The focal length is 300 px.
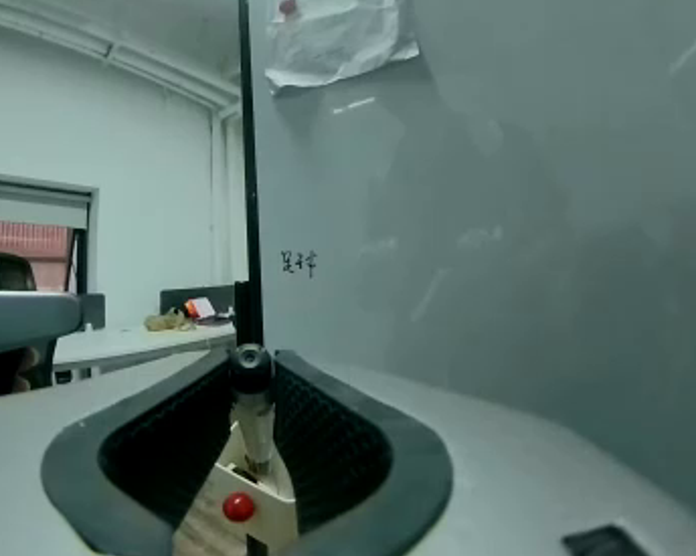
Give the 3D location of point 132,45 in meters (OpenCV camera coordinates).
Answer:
(-1.478, -1.669, 1.413)

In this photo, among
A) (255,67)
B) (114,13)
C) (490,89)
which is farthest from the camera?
(114,13)

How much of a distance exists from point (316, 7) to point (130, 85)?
2486mm

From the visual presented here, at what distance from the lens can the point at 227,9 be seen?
6.254 ft

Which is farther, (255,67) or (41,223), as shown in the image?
(41,223)

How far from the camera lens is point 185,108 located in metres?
2.208

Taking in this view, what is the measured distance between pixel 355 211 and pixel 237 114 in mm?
2926

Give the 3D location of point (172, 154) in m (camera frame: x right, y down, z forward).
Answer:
(-1.457, -1.029, 2.147)

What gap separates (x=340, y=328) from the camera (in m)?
0.344

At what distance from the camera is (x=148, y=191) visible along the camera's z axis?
1.987m

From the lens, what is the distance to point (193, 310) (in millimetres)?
2085

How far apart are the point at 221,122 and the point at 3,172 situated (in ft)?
6.582

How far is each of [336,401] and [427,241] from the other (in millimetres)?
240

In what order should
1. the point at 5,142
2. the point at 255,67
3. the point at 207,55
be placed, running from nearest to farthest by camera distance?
the point at 255,67
the point at 5,142
the point at 207,55

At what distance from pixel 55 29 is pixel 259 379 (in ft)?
8.476

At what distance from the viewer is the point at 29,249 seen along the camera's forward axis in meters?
1.365

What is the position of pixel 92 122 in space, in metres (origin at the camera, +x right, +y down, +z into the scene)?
(-1.826, -1.097, 1.505)

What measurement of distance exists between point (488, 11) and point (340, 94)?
0.182m

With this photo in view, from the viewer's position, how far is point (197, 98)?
2.235 metres

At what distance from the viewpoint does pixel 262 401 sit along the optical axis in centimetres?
10.6

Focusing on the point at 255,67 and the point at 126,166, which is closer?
the point at 255,67

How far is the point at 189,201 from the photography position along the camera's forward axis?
232.1 cm

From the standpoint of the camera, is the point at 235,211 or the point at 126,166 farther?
the point at 235,211
